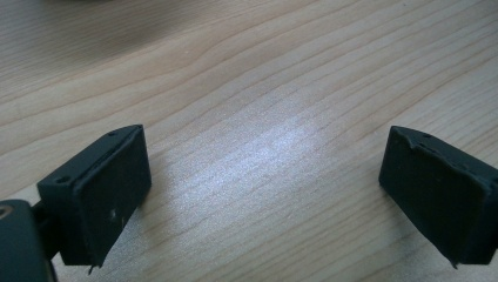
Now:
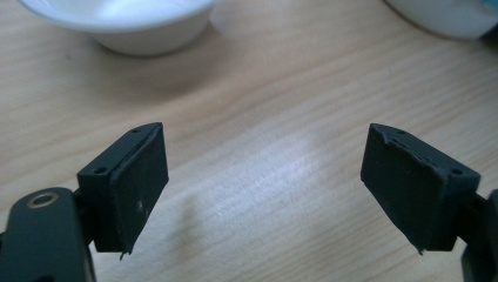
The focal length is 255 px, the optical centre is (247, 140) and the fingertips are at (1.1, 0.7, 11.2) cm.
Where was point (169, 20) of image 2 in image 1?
out of view
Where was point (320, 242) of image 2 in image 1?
[316, 225]
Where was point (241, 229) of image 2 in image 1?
[212, 213]
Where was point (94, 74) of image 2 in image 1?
[26, 25]
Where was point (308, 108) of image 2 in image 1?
[300, 56]
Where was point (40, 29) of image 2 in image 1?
out of view
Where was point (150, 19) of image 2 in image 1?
out of view
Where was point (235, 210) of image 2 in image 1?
[206, 189]
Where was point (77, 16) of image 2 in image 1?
out of view
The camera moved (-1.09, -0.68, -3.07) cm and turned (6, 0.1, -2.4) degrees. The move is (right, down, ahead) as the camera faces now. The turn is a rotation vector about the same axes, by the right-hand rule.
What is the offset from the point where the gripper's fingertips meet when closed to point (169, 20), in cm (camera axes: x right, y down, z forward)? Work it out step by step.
In image 1: out of view, so can't triangulate
Depth by eye ~ 13.8 cm
Right of the camera = (x - centre x) * depth / focal length = (169 - 247) * 13.8 / 255 = -4.2 cm
Down from the camera = (y - centre y) * depth / focal length = (20 - 140) * 13.8 / 255 = -6.5 cm
Offset = (right, down, depth) - fingertips = (-4.2, -6.5, 13.8) - (1.1, 0.7, 11.2) = (-5.3, -7.2, 2.6) cm
Would the fingertips close on that exact spot? no
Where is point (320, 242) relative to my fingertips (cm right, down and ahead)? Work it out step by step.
In image 1: (316, 225)
Lens distortion: small
With the camera's turn undone = (316, 225) rotated by (-6, -0.1, 2.4) degrees = (314, 259)
Shift in y = 259 - 242 = 17 px
Pixels from centre = 259 - 140 = 119 px
Depth = (focal length * move down - pixels from centre * move ahead) / shift = (255 * (-0.68) - 119 * (-3.07)) / 17 = (-173.4 - (-365.33)) / 17 = 191.93 / 17 = 11.3 cm
Right of the camera = (x - centre x) * depth / focal length = (320 - 247) * 11.3 / 255 = 3.2 cm
Down from the camera = (y - centre y) * depth / focal length = (242 - 140) * 11.3 / 255 = 4.5 cm
Offset = (right, down, depth) - fingertips = (3.2, 4.5, 11.3) - (1.1, 0.7, 11.2) = (2.1, 3.8, 0.1) cm
Would the fingertips close on that exact spot? no
